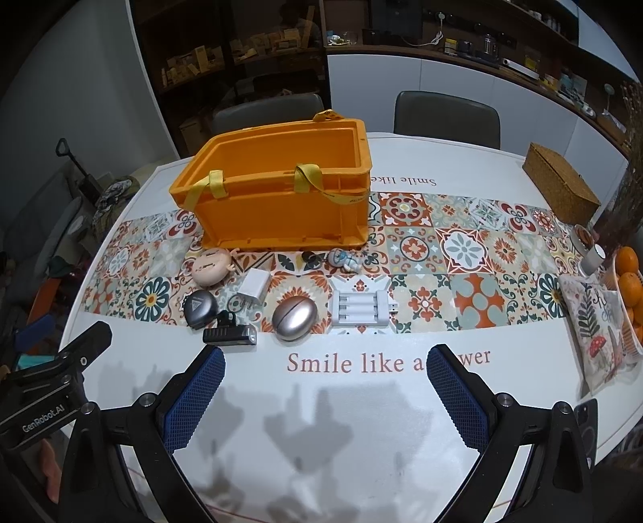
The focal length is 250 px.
### If a cloth is pulled across the picture starting from the left edge, which gets covered first: the black clip light or the white battery charger?
the black clip light

### Working right-to-left across the frame, which of the white battery charger and the white charger plug gets handled last, the white battery charger or the white charger plug?
the white charger plug

### Which way should the gripper drift, right or left, to bump into the dark grey teardrop case at column 198, row 307?
left

